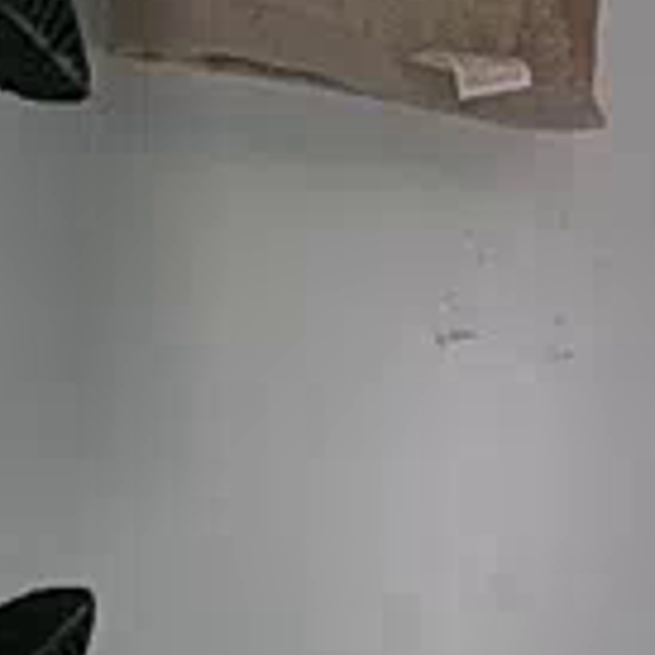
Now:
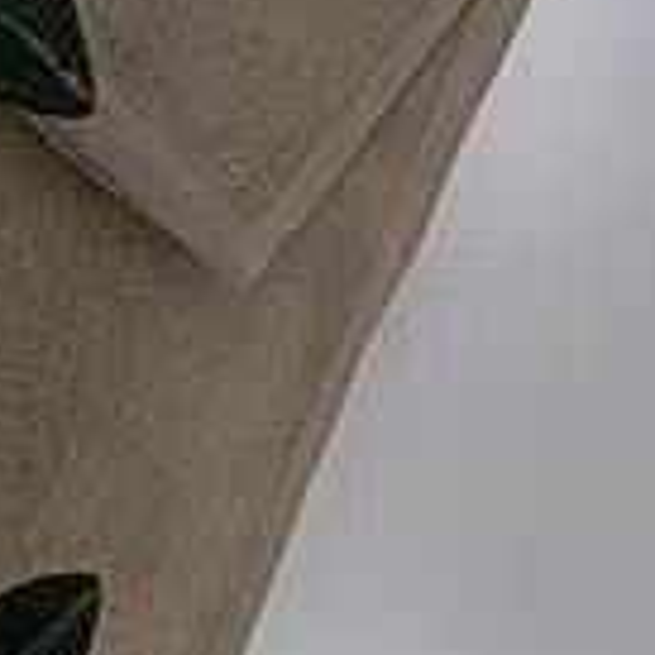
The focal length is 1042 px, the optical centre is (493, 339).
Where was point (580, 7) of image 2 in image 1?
out of view
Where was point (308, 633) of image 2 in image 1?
out of view
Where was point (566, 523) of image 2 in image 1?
out of view
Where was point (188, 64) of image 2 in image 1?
out of view
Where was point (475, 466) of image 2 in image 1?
out of view
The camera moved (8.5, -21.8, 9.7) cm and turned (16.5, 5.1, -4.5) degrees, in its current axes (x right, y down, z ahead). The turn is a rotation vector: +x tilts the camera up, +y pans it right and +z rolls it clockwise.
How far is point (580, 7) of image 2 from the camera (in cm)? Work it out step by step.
Match in image 1: out of view, so can't triangulate
Depth by eye ~ 38.7 cm
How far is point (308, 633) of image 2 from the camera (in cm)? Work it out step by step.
Match in image 1: out of view, so can't triangulate
Depth by eye ~ 30.8 cm
